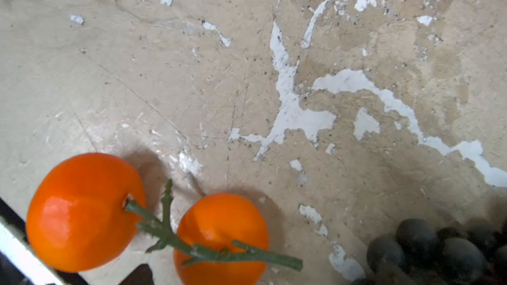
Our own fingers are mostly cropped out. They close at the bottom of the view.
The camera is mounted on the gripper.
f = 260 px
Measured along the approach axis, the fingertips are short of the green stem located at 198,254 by 0.7 centimeters.
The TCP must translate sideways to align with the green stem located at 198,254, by 2.3 centimeters left.
